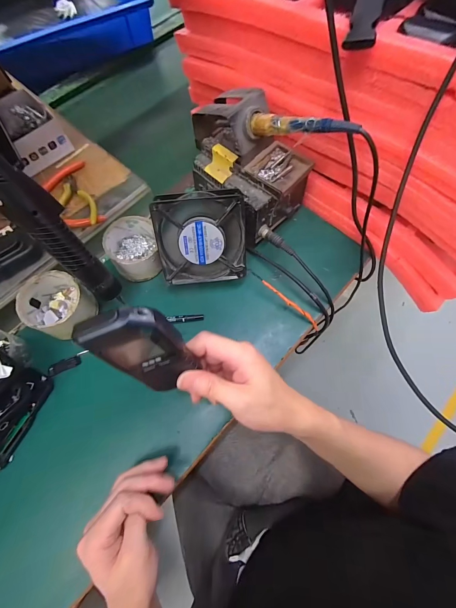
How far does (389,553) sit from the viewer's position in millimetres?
394

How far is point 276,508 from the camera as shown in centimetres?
43.9

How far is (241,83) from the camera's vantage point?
16.64 inches

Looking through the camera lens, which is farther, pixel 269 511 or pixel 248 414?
pixel 269 511

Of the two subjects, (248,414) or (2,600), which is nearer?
(248,414)

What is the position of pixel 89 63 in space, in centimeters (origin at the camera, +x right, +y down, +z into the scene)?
(-31.3, -54.6, 62.7)

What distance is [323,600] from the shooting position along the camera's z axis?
389mm

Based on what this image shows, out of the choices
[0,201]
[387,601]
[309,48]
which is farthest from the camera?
[387,601]

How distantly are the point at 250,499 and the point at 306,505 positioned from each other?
0.088 m

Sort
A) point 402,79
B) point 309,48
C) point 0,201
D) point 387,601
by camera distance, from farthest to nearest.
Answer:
point 387,601, point 309,48, point 402,79, point 0,201

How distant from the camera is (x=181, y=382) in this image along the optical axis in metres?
0.251

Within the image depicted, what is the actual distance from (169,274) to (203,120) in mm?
223

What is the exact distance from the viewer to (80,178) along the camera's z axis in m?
0.433

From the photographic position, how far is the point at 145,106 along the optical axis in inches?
26.42

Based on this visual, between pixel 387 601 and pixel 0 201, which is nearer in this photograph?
pixel 0 201

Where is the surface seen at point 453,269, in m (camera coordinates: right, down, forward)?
(0.331, -0.051, 0.407)

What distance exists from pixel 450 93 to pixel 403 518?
0.535 m

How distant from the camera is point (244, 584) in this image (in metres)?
0.401

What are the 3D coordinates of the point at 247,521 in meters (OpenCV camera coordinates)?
(0.031, 0.341, 0.434)

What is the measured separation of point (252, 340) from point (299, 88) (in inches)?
14.32

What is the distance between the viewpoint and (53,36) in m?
0.563

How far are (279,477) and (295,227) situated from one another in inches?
16.31

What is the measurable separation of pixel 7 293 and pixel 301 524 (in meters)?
0.543
